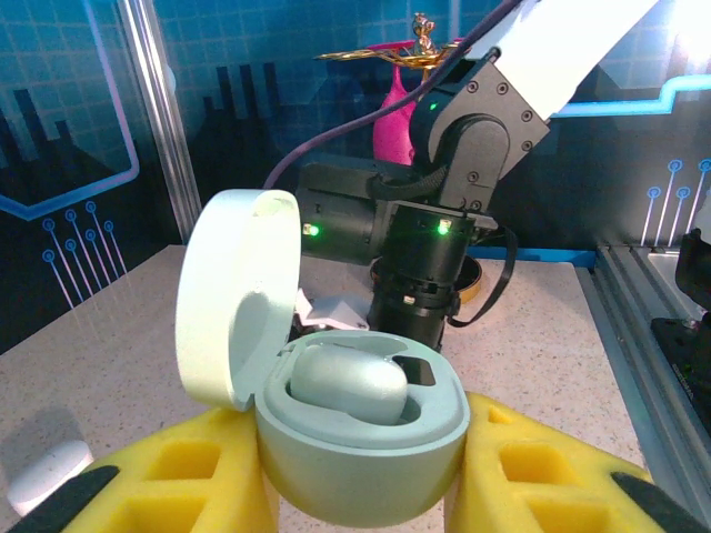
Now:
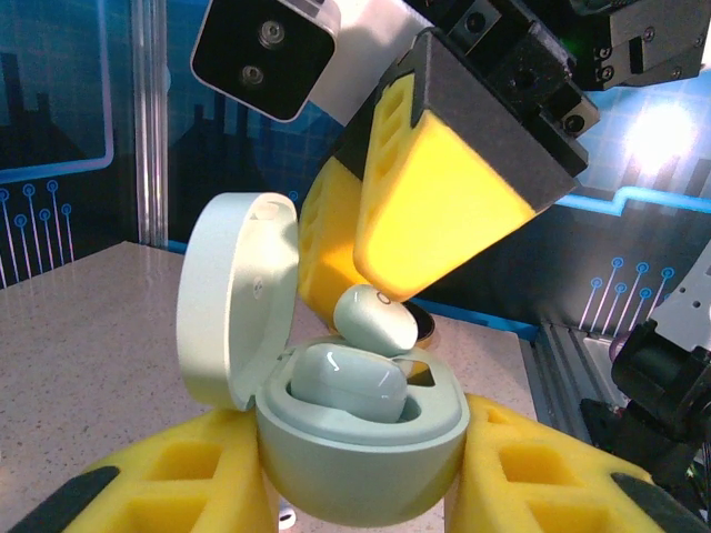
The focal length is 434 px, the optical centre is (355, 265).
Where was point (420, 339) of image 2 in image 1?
[465, 288]
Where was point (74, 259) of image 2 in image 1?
[127, 270]
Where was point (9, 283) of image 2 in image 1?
[75, 304]
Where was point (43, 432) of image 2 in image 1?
[126, 433]
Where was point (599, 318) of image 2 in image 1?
[662, 229]
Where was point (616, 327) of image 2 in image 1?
[683, 236]
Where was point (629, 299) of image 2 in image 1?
[695, 203]
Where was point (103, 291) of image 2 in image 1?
[157, 296]
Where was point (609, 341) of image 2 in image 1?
[677, 253]
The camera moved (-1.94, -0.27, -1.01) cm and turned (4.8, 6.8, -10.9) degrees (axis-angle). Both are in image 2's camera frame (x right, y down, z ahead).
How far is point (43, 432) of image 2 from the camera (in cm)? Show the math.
Match in image 1: (126, 433)
Lens distortion: small
Without the rotation = (126, 433) rotated by (-4.8, -6.8, 10.9) degrees = (10, 434)
Parallax in x = 10 - 43 = -33 px
Pixels from centre = 10 - 355 = -345 px
Depth = (focal length · move right - pixels from centre · move ahead) / parallax = (434 · (-1.94) - (-345) · (-1.01)) / (-33) = (-841.96 - 348.45) / (-33) = -1190.41 / (-33) = 36.1 cm
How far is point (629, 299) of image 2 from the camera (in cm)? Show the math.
Match in image 1: (695, 203)
Lens distortion: small
Without the rotation = (695, 203) rotated by (-4.8, -6.8, 10.9) degrees = (620, 298)
Parallax in x = 620 - 629 = -9 px, too small to triangulate
Depth by eye ≈ 67.9 cm
